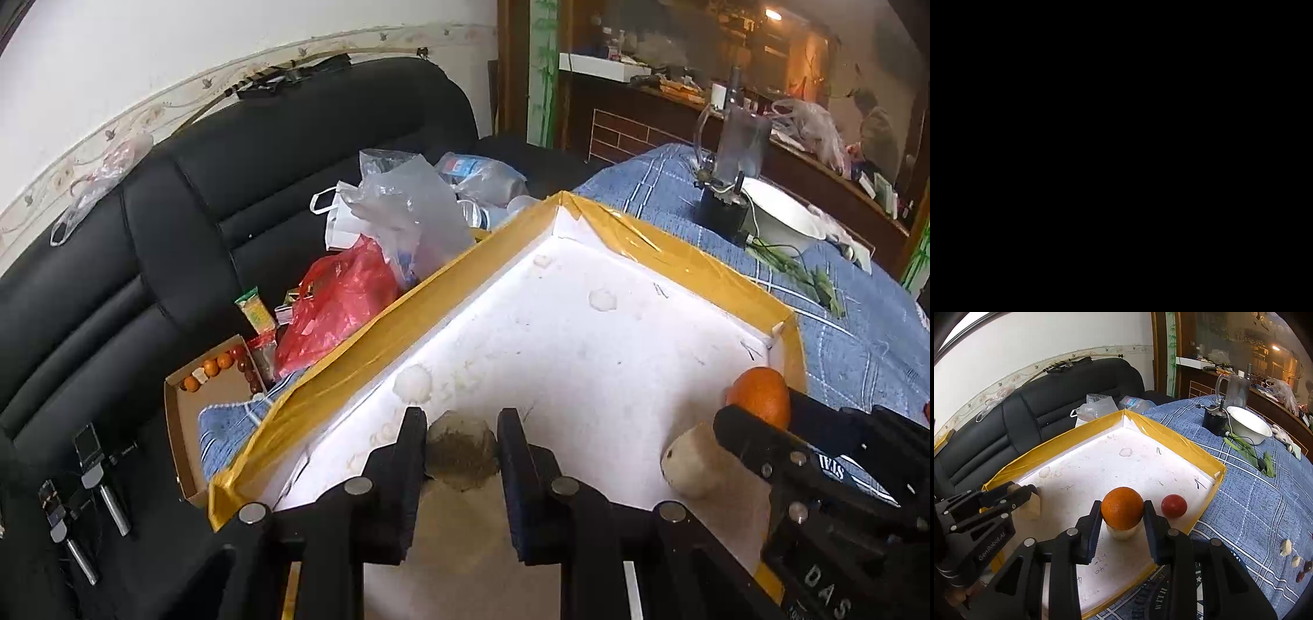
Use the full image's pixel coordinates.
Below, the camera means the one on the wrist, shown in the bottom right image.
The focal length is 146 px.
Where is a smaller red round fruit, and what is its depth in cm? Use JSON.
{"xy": [1174, 505], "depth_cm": 15.5}
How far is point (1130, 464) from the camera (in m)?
0.235
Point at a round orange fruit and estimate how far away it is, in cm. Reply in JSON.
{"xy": [1122, 508], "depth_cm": 9.9}
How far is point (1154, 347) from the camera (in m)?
0.903
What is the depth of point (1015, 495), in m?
0.122
